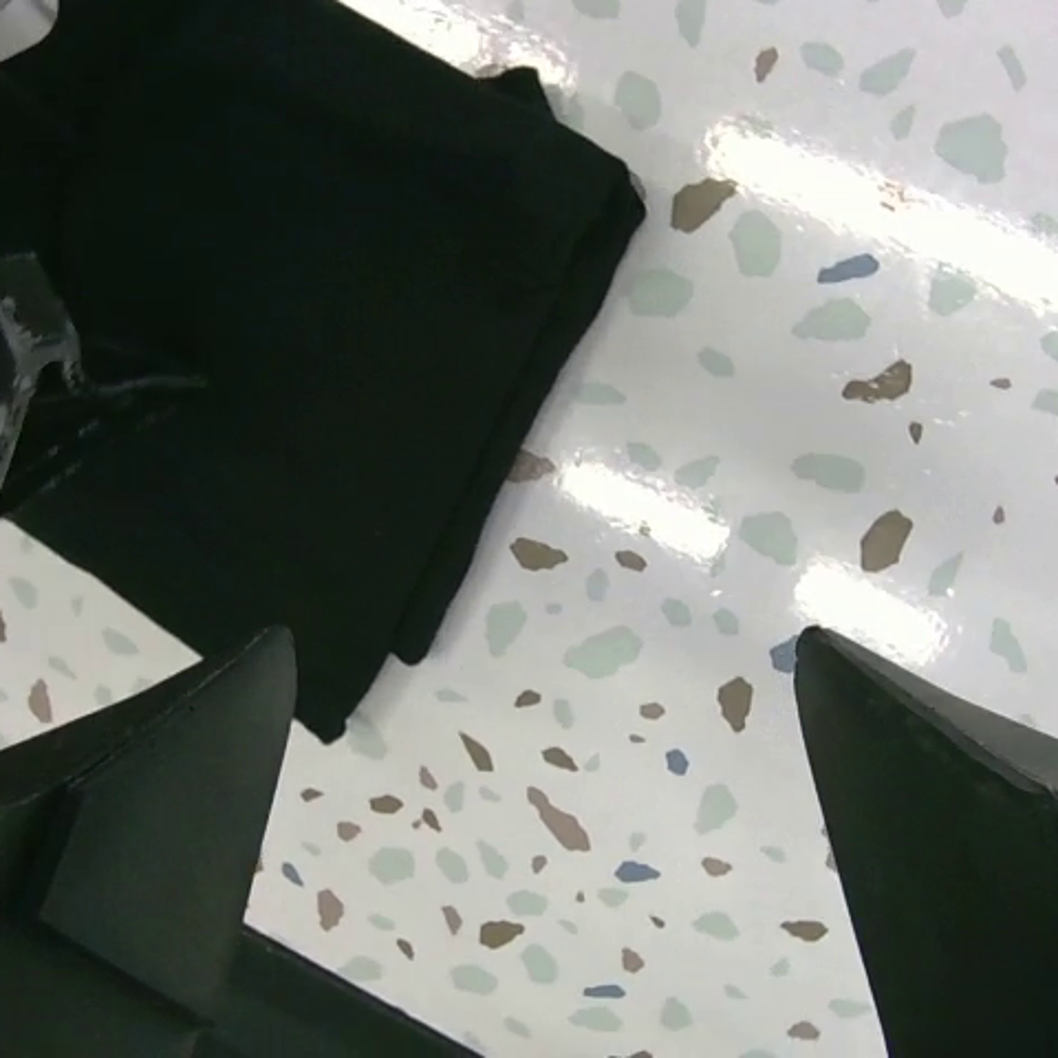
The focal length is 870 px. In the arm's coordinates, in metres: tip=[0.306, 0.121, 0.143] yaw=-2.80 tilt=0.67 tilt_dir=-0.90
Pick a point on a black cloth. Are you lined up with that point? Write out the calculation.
Black cloth: at (364, 232)
Spot straight below the gripper: (653, 499)
Error right in the image ≈ -0.092 m
Error up in the image ≈ 0.082 m
Image right, in the arm's axes = (cos(yaw), sin(yaw)) = (cos(-2.80), sin(-2.80)) = (-0.942, -0.335)
Image up, in the arm's axes = (-sin(yaw), cos(yaw)) = (0.335, -0.942)
Move = error right × image right + error up × image up = -0.092 × (-0.942, -0.335) + 0.082 × (0.335, -0.942) = (0.114, -0.046) m
New position = tip + move = (0.306, 0.121) + (0.114, -0.046) = (0.420, 0.075) m
Length of the move = √(0.114² + (-0.046)²) = 0.123 m
Lined up (within 0.02 m)? 0.123 ≥ 0.02, so no
